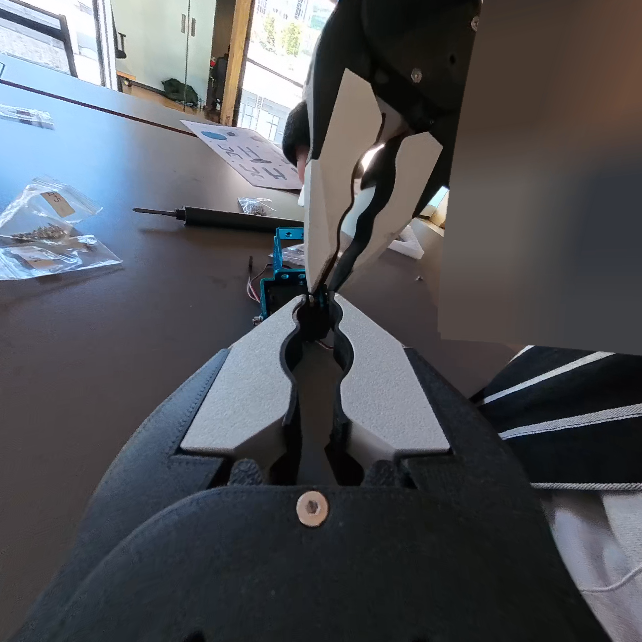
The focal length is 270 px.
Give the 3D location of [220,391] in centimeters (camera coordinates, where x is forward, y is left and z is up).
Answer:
(7.9, 2.9, -2.1)

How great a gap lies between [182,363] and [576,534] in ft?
0.743

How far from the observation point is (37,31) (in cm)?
145.9

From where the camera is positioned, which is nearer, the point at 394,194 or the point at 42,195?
the point at 394,194

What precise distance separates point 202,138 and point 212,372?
1.815 feet

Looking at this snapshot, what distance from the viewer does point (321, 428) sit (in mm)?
152

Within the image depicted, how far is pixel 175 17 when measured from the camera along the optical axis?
3.336 metres

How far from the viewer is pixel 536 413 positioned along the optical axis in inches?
7.44

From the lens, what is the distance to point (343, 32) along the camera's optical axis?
11.7 centimetres

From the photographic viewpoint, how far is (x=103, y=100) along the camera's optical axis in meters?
0.442

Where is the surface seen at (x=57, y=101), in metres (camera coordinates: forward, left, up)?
(0.365, 0.357, 0.297)

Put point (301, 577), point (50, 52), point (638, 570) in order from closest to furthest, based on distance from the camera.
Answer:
1. point (301, 577)
2. point (638, 570)
3. point (50, 52)

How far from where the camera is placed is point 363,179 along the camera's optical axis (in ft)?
0.570

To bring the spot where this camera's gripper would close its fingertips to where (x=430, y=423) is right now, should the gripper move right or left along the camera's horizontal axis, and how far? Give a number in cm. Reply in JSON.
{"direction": "right", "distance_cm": 2.9}

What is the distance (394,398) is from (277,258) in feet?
0.396

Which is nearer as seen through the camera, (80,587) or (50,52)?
(80,587)

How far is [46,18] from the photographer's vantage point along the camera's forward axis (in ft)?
4.761

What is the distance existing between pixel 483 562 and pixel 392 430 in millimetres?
28

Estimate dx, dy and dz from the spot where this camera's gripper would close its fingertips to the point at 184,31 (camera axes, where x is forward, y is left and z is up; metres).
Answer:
(1.760, 0.967, 2.038)

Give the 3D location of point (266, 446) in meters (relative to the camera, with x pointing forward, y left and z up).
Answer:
(0.068, 0.014, -0.032)

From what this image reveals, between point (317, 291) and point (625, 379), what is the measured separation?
0.177 m

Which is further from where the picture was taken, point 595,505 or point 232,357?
point 595,505

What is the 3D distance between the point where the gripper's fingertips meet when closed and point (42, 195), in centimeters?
20.2

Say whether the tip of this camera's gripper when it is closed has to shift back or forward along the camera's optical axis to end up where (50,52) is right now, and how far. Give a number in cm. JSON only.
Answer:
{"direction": "forward", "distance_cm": 137.0}

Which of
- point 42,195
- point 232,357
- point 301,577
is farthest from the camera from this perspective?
point 42,195

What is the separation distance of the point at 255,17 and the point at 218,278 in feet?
13.005

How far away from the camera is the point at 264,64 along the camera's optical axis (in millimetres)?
3000
